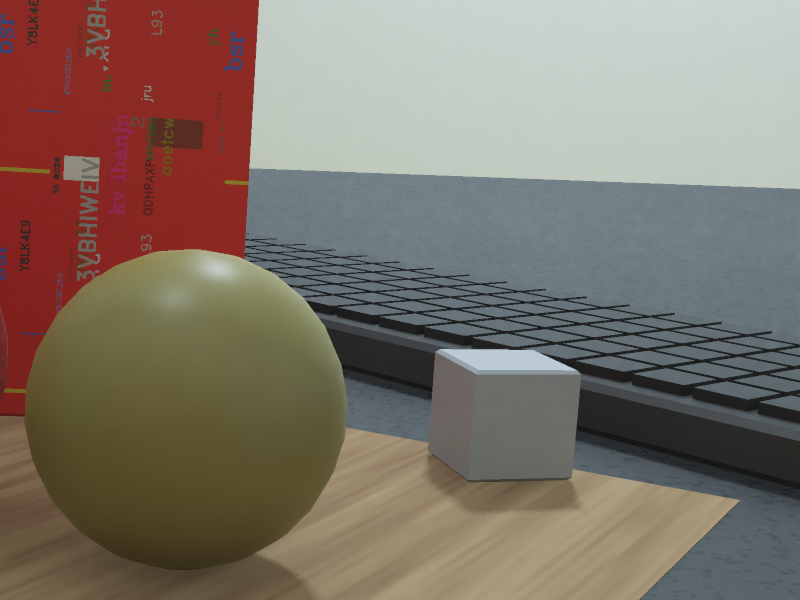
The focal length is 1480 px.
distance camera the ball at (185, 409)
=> The ball at (185, 409) sits about 9 inches away.
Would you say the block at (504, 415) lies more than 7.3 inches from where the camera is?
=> yes
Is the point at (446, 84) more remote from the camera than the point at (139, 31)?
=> yes
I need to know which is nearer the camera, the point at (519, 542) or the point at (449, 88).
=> The point at (519, 542) is closer.
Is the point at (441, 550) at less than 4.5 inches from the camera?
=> no
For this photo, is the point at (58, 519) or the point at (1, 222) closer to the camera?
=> The point at (58, 519) is in front.
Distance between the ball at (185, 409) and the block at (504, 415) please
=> 5 inches
